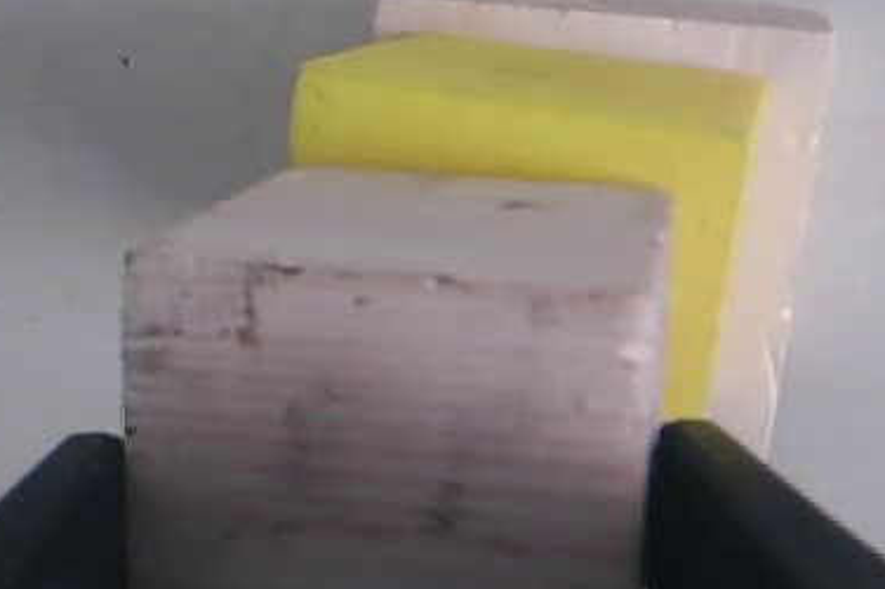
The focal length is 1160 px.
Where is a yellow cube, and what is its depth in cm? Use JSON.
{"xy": [431, 102], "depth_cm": 15.0}
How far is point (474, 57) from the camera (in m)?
0.181
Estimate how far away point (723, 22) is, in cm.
19.9
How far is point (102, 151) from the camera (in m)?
0.331
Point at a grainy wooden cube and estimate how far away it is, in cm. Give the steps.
Position in the image: (394, 373)
Edges: (130, 461), (641, 497)
Size in pixels = sqrt((641 - 130)^2 + (497 - 461)^2) = 512 px
Real size: about 4.8 cm
Distance from the camera = focal length * real size / size in pixels = 1160 * 4.8 / 512 = 10.9 cm
